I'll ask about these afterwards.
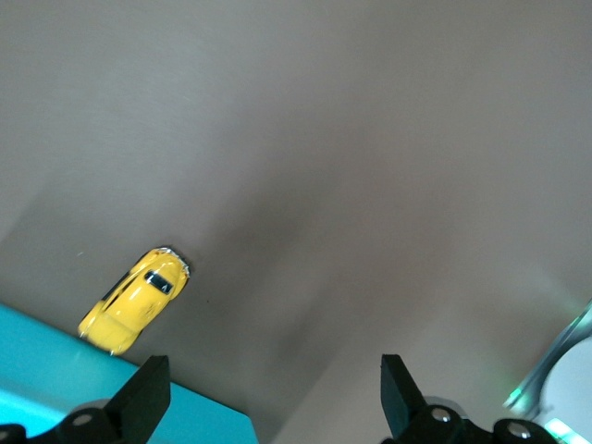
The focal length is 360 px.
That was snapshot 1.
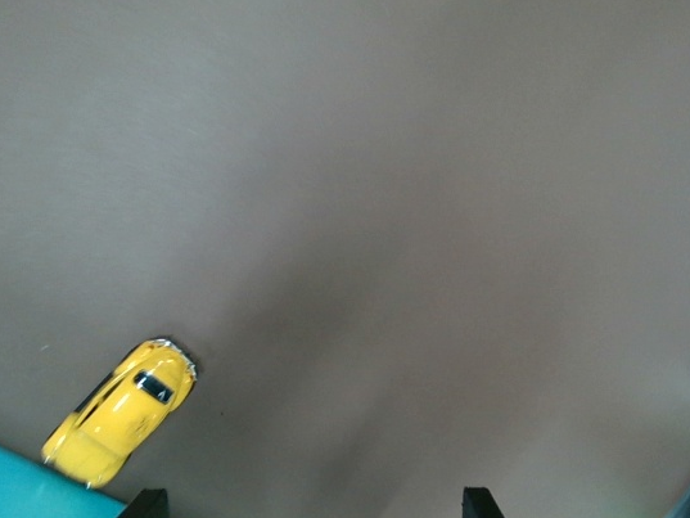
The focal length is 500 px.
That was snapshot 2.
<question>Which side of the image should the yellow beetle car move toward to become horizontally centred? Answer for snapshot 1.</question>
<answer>right</answer>
